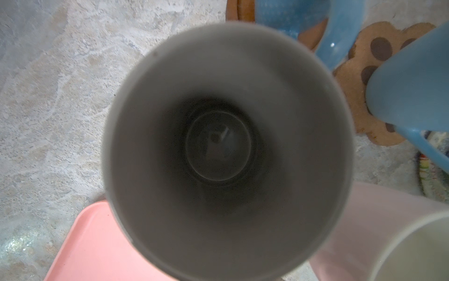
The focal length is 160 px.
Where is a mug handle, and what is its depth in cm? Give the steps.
Position in the image: (346, 13)
Edges: (325, 28), (356, 37)
Size in pixels = sqrt((356 - 325)^2 + (37 - 28)^2) = 32 px
Real size ≈ 1.4 cm
Distance from the camera = focal length * real size / size in pixels = 160 * 1.4 / 32 = 7.0 cm
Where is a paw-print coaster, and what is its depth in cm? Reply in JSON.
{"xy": [379, 41], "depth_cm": 16.0}
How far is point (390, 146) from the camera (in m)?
0.177
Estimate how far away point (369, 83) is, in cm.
15.9
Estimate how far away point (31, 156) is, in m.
0.165
